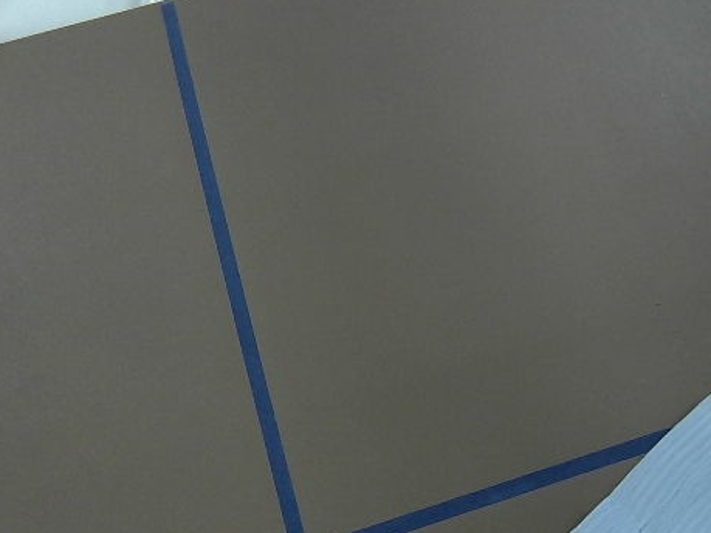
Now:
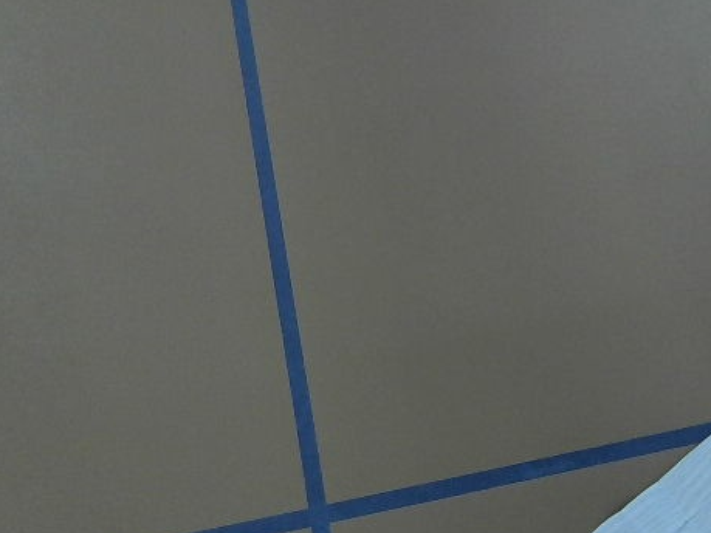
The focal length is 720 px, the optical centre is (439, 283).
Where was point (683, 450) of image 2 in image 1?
[633, 461]
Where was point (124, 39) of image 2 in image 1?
[83, 130]
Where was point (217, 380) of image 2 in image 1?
[195, 441]
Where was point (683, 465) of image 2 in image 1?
[635, 476]
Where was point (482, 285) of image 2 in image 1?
[434, 327]
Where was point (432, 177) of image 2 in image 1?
[380, 230]
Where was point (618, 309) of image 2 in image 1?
[562, 336]
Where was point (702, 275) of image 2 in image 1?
[636, 296]
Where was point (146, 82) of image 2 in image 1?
[106, 169]
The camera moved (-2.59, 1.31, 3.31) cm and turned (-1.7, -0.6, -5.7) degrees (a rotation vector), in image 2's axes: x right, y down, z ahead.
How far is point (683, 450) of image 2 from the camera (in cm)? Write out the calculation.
Match in image 1: (633, 461)
Lens distortion: small
Without the rotation = (633, 461) rotated by (1.7, 0.6, 5.7) degrees = (622, 458)
Parallax in x = 622 - 683 = -61 px
Pixels from centre = 622 - 439 = 183 px
Depth = (focal length * move right - pixels from centre * move ahead) / parallax = (720 * (-2.59) - 183 * 3.31) / (-61) = (-1864.8 - 605.73) / (-61) = -2470.53 / (-61) = 40.5 cm
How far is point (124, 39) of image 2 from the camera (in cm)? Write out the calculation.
Match in image 1: (83, 130)
Lens distortion: small
Without the rotation = (83, 130) rotated by (1.7, 0.6, 5.7) degrees = (108, 74)
Parallax in y = 74 - 39 = 35 px
Pixels from centre = 74 - 283 = -209 px
Depth = (focal length * move down - pixels from centre * move ahead) / parallax = (720 * 1.31 - (-209) * 3.31) / 35 = (943.2 - (-691.79)) / 35 = 1634.99 / 35 = 46.7 cm
